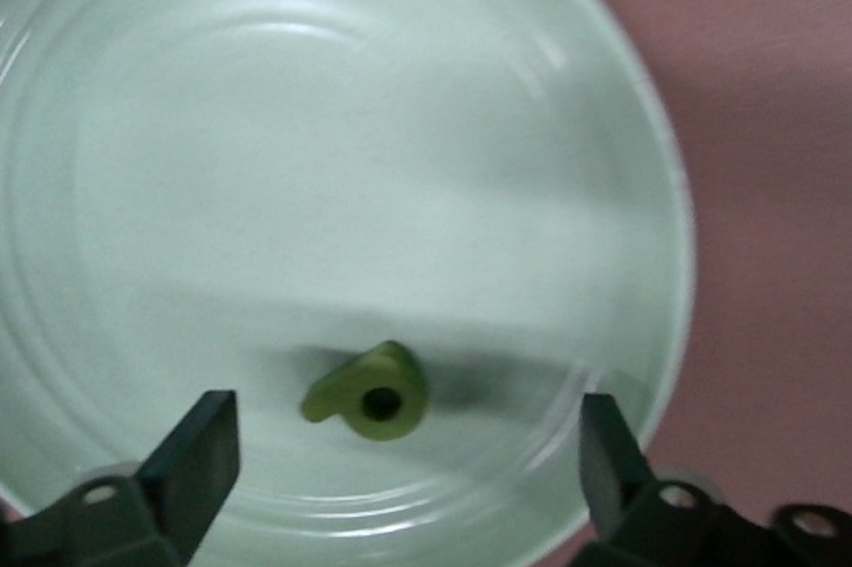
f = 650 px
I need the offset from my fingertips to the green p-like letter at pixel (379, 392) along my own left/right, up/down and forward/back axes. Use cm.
0.9 cm to the left, 0.6 cm up and 1.4 cm forward
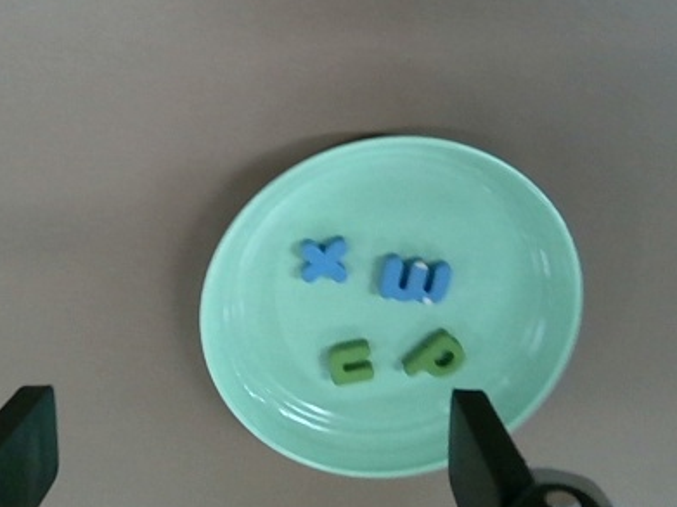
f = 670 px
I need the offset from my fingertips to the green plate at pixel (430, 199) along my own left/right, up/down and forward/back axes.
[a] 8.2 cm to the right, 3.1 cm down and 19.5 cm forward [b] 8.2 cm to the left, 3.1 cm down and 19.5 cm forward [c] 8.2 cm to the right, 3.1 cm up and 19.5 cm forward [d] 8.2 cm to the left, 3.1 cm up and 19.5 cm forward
c
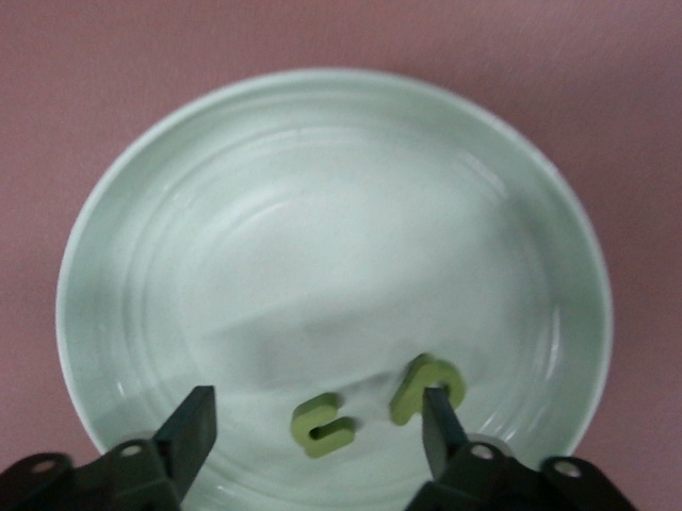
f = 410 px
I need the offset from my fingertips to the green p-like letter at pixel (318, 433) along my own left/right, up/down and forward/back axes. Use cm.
0.1 cm to the left, 1.5 cm down and 1.4 cm forward
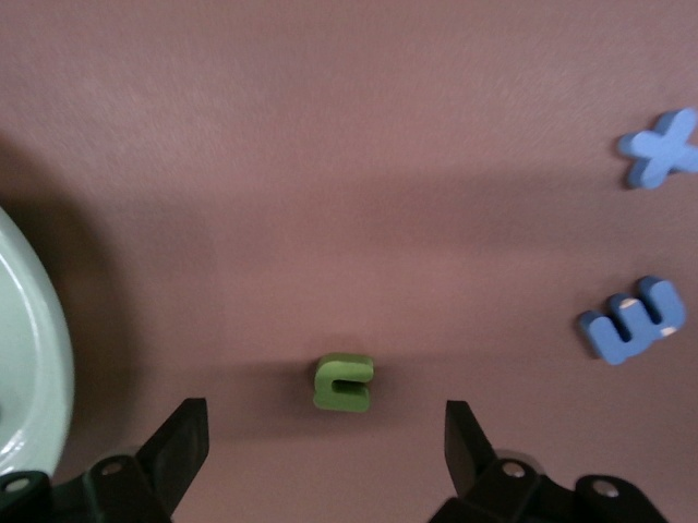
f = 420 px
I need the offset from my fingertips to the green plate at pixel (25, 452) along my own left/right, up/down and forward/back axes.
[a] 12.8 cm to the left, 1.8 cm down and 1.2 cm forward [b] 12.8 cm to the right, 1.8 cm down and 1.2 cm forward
a
